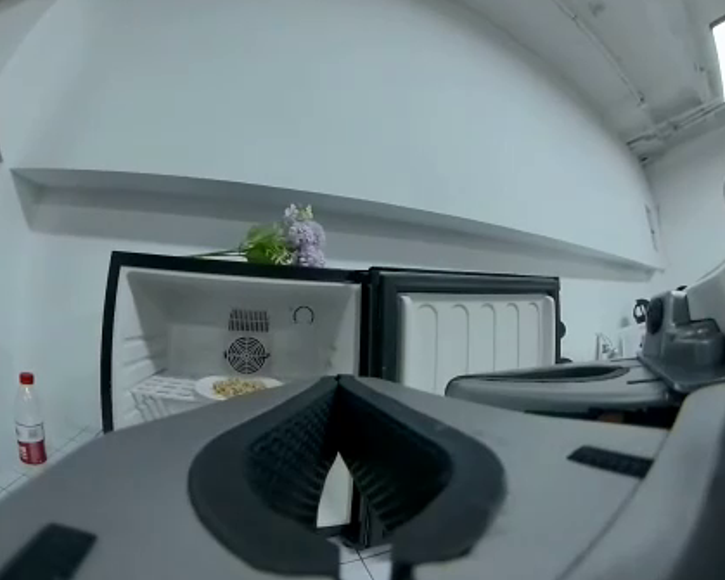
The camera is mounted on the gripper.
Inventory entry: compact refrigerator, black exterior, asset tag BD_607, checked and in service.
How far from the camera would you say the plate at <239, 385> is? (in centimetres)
Around 40.8 centimeters
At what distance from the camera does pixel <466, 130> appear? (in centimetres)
Around 89.3 centimeters
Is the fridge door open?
Yes, it is open.
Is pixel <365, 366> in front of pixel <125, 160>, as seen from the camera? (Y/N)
Y
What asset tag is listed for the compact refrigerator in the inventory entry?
The asset tag listed is BD_607.
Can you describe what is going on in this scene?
A robot gripper with dark ridged fingers is in front of a small black fridge whose door is open. Inside the fridge is a plate of food, and purple flowers with green leaves lie on top. A bottle with a red cap stands to the left, against a plain white wall.
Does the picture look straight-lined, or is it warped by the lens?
Warped by a wide-angle lens.
